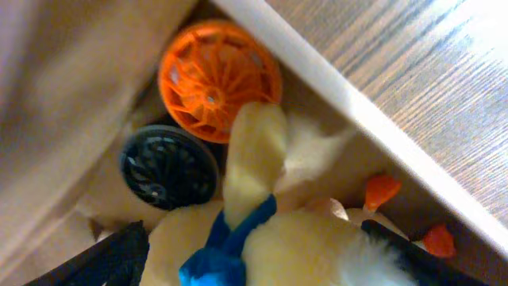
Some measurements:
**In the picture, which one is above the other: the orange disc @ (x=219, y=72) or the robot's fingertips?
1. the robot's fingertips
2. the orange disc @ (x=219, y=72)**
2

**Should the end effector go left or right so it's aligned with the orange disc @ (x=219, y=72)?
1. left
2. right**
1

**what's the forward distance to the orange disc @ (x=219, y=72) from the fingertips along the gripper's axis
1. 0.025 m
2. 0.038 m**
2

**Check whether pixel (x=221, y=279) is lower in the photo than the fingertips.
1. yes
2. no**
1

